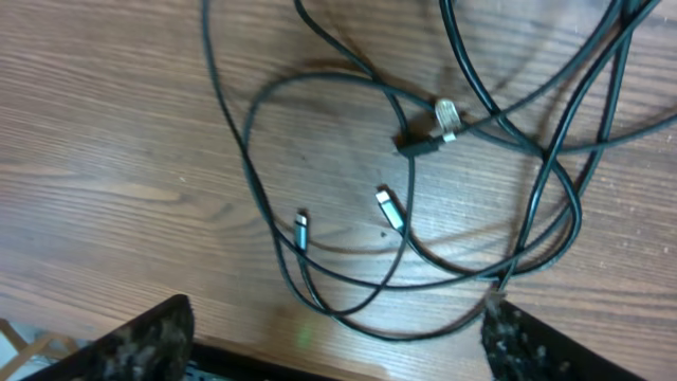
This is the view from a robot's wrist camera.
The actual distance between the surface at x=139, y=112 and the surface at x=543, y=205 is close to 10.9 inches.
The estimated distance from the surface at x=435, y=34 to the surface at x=415, y=144 is 2.3 inches.
From the camera, the surface at x=361, y=188 is more distant than the surface at x=435, y=34 by 2.2 inches.
The straight-line distance between the surface at x=381, y=357 and the surface at x=252, y=257 is 6.1 inches.
The surface at x=415, y=144 lies at roughly 7.9 inches from the camera.
From where the picture was taken, the surface at x=381, y=357 is about 12.8 inches away.
